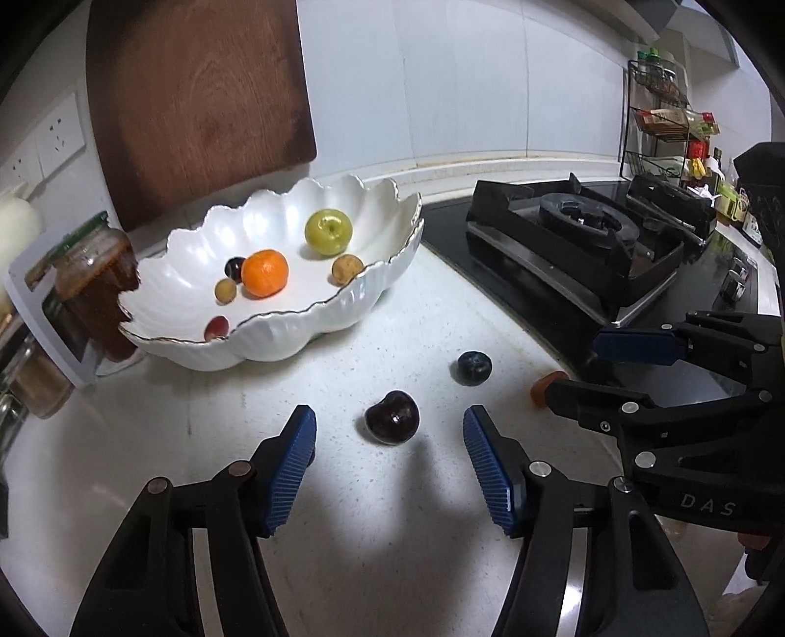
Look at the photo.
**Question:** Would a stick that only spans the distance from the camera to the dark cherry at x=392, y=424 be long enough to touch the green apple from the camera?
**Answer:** no

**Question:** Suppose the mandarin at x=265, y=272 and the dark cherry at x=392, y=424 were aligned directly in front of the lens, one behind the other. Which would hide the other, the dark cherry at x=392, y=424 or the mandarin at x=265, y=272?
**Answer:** the dark cherry

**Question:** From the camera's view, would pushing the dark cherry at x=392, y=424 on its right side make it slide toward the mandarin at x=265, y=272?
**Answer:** yes

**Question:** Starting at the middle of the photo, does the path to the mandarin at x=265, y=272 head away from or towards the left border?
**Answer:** towards

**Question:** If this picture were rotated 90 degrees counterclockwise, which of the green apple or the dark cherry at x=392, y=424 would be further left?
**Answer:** the green apple

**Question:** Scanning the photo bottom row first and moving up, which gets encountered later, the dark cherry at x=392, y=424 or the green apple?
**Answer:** the green apple

